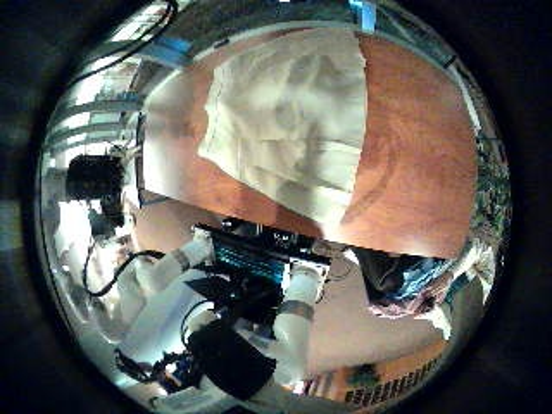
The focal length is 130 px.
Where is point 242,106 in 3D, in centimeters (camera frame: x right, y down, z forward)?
(-7.1, -23.7, 26.4)

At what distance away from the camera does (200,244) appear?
1.637ft

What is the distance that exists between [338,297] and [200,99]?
1.880 meters

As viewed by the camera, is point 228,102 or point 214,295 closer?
point 228,102

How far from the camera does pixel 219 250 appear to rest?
51.6 centimetres

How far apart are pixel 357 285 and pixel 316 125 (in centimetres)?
149.6

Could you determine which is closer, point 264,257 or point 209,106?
point 209,106

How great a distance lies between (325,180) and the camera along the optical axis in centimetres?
25.9

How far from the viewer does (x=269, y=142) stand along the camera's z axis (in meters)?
0.267

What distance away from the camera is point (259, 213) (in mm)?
343

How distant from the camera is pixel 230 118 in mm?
282

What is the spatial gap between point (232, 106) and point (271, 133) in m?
0.136

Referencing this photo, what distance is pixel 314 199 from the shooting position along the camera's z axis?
0.279 m

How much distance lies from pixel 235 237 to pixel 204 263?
9.62 inches

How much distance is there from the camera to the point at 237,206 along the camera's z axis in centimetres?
36.5

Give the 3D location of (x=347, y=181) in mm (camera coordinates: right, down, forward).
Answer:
(158, -46, 246)

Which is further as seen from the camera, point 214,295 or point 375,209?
point 214,295

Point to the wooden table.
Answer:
(423, 147)
